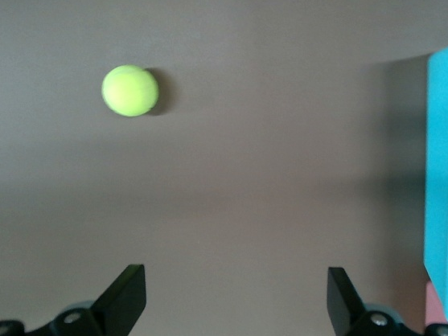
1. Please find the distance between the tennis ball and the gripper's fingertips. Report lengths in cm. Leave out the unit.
30.9
